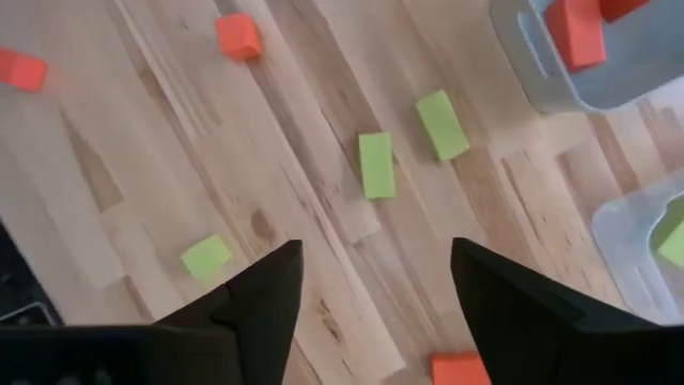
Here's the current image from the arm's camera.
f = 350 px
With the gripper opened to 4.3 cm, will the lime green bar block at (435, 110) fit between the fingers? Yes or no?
Yes
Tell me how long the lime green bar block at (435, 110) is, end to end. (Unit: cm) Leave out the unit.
6.2
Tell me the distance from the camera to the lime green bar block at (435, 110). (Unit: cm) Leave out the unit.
33.0
